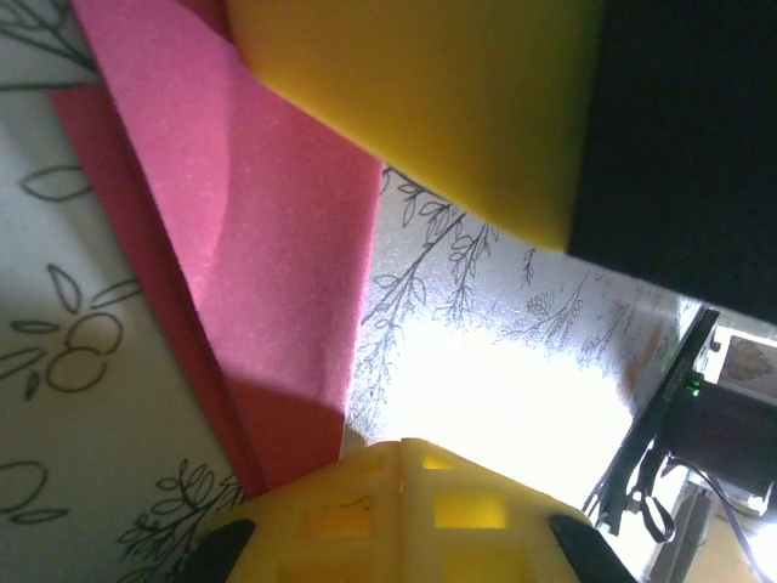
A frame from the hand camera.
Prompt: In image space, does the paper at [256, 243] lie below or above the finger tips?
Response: Above.

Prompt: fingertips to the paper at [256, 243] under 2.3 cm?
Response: No.

